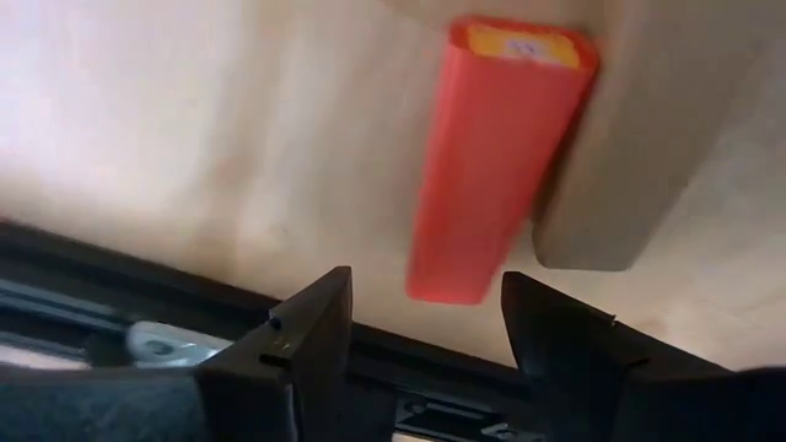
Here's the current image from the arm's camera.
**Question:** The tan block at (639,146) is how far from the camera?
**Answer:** It's roughly 0.074 meters from the lens.

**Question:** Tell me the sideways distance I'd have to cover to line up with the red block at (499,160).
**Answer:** About 0.009 meters to the right.

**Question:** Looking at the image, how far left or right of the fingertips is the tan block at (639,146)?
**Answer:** 0.035 meters to the right to line up with the tan block at (639,146).

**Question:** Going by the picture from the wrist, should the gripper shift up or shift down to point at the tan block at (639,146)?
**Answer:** The gripper should go up.

